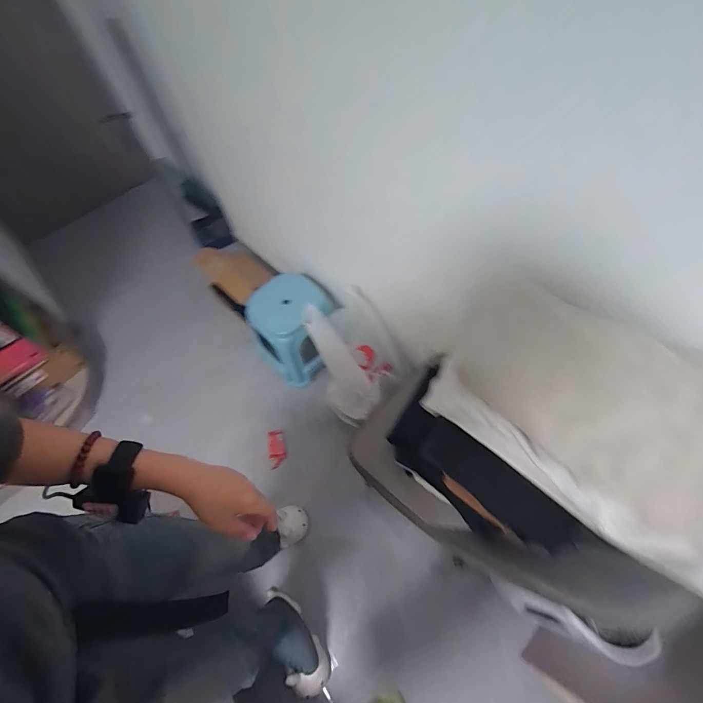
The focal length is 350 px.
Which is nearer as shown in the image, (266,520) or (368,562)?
(266,520)

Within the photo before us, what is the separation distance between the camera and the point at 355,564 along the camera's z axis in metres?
1.308

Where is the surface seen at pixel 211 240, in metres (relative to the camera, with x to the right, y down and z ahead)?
(-0.744, -0.589, 1.878)

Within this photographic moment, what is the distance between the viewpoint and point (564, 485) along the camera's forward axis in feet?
1.616

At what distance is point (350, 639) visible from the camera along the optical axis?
1165mm

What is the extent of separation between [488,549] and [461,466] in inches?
9.01

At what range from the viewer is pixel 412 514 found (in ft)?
2.726

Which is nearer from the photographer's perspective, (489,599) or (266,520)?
(266,520)

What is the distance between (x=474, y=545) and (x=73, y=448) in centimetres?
72.9

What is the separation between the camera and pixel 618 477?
44.8cm

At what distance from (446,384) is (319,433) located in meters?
0.839

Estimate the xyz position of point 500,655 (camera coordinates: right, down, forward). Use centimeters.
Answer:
(42.1, 85.8, 100.2)

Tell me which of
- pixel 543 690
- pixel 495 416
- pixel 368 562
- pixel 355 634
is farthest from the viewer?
pixel 368 562

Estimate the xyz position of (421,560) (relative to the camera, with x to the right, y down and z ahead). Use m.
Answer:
(0.247, 0.744, 1.262)

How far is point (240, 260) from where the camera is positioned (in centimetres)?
158.7

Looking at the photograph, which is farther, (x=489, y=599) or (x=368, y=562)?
(x=368, y=562)

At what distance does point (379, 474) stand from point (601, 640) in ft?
1.621

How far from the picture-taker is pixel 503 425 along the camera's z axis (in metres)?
0.552

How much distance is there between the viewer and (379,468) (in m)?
0.895

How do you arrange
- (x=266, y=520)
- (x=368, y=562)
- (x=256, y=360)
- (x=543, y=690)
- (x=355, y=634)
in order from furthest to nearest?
(x=256, y=360) > (x=368, y=562) > (x=355, y=634) > (x=543, y=690) > (x=266, y=520)

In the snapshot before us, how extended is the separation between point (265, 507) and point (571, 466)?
417 millimetres

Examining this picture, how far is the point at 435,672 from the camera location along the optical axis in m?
1.033

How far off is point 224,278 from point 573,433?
1.488 metres
